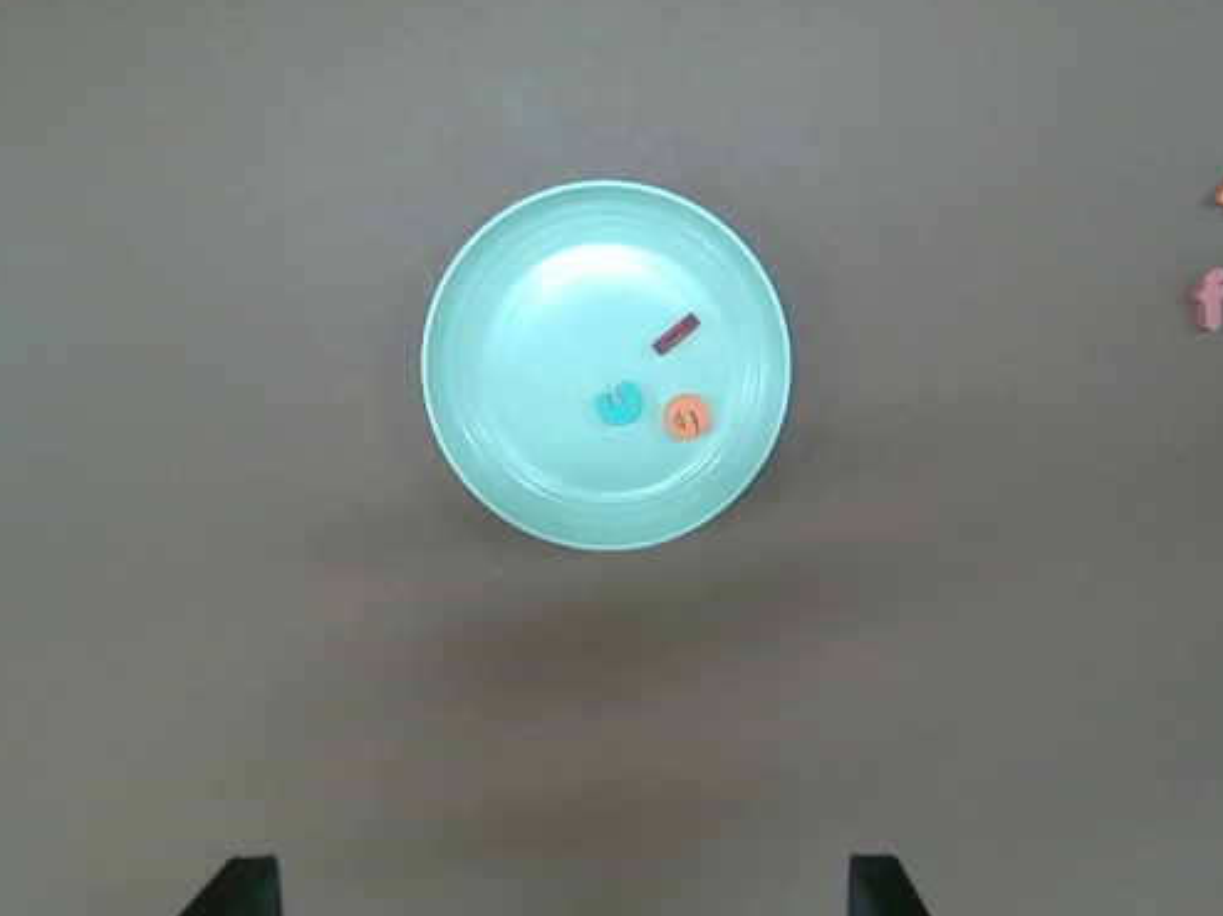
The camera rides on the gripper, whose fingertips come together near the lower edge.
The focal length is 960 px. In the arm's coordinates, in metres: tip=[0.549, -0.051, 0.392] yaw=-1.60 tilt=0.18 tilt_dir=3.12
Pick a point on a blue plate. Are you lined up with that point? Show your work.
Blue plate: at (597, 439)
Spot straight below the gripper: (609, 441)
Offset right in the picture ≈ -0.007 m
Offset up in the picture ≈ 0.001 m
Picture right, in the arm's axes = (cos(yaw), sin(yaw)) = (cos(-1.60), sin(-1.60)) = (-0.029, -1.000)
Picture up, in the arm's axes = (-sin(yaw), cos(yaw)) = (1.000, -0.029)
Move = offset right × picture right + offset up × picture up = -0.007 × (-0.029, -1.000) + 0.001 × (1.000, -0.029) = (0.001, 0.007) m
Target = tip + move = (0.549, -0.051) + (0.001, 0.007) = (0.550, -0.044) m
Length of the move = √(0.001² + 0.007²) = 0.007 m
Lined up (within 0.02 m)? 0.007 < 0.02, so yes
